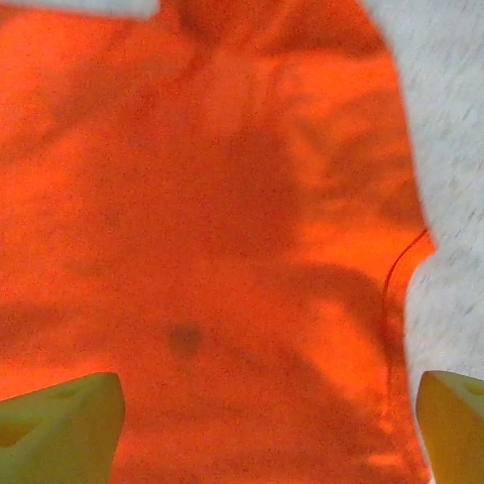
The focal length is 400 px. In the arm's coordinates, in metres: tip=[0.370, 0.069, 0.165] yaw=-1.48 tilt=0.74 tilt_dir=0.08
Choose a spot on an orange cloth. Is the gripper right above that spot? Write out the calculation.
Orange cloth: at (179, 206)
Going straight down, the gripper lands at: (266, 373)
Gap right in the image ≈ -0.056 m
Gap up in the image ≈ 0.108 m
Image right, in the arm's axes = (cos(yaw), sin(yaw)) = (cos(-1.48), sin(-1.48)) = (0.091, -0.996)
Image up, in the arm's axes = (-sin(yaw), cos(yaw)) = (0.996, 0.091)
Move = gap right · image right + gap up · image up = -0.056 · (0.091, -0.996) + 0.108 · (0.996, 0.091) = (0.102, 0.066) m
Target = tip + move = (0.370, 0.069) + (0.102, 0.066) = (0.472, 0.135) m
Distance to move = √(0.102² + 0.066²) = 0.121 m
Lined up (within 0.02 m)? 0.121 ≥ 0.02, so no
